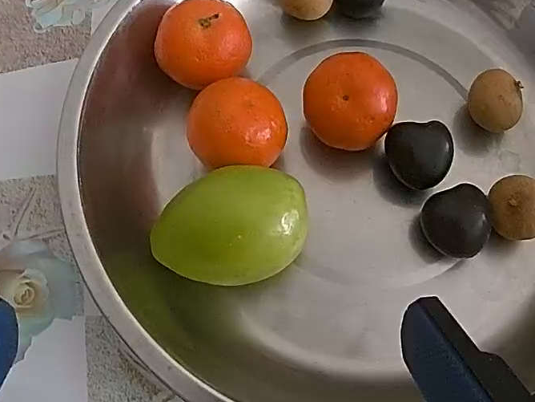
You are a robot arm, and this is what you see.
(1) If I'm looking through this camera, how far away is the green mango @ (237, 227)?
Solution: About 6.0 inches
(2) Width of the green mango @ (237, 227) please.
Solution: About 2.0 inches
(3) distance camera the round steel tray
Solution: About 6.3 inches
